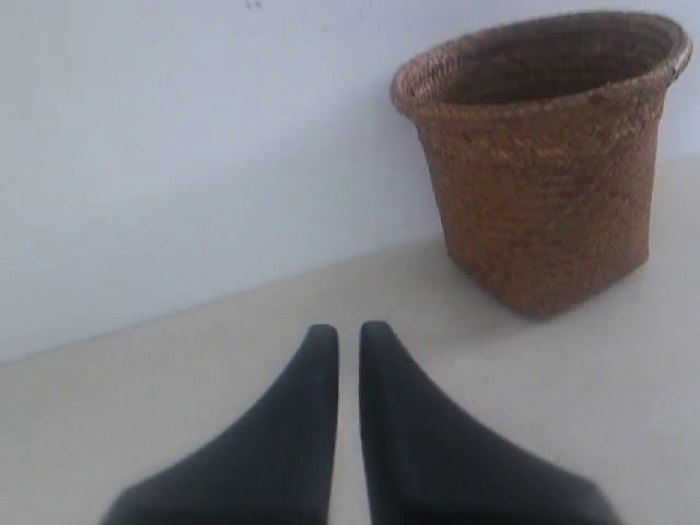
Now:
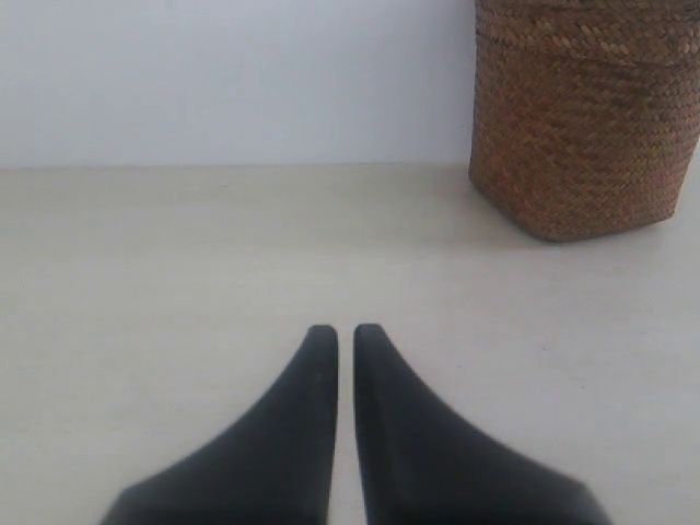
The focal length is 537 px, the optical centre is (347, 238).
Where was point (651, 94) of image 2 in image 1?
[595, 180]
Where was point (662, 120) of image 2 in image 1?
[612, 196]
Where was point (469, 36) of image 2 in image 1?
[413, 130]
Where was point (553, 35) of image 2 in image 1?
[491, 150]
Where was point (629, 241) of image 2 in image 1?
[614, 299]
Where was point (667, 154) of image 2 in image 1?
[627, 219]
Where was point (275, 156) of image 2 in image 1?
[258, 281]
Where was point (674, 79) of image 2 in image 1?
[613, 161]
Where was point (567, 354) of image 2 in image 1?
[583, 460]
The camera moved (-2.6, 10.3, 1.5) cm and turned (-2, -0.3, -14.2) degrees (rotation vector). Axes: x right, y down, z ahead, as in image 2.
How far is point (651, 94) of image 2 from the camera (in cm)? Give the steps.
In image 1: (595, 180)
Lens distortion: small
Without the rotation = (595, 180) rotated by (2, 0.3, 14.2) degrees = (608, 224)
Shift in y = 224 - 94 = 130 px
Pixels from centre = 224 - 238 = -14 px
Depth = (focal length × move down - pixels from centre × move ahead) / shift = (537 × 10.3 - (-14) × 1.5) / 130 = (5531.1 - (-21)) / 130 = 5552.1 / 130 = 42.7 cm
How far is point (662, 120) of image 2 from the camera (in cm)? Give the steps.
In image 1: (612, 196)
Lens distortion: small
Without the rotation = (612, 196) rotated by (2, 0.3, 14.2) degrees = (620, 244)
Shift in y = 244 - 120 = 124 px
Pixels from centre = 244 - 238 = 6 px
Depth = (focal length × move down - pixels from centre × move ahead) / shift = (537 × 10.3 - 6 × 1.5) / 124 = (5531.1 - 9) / 124 = 5522.1 / 124 = 44.5 cm
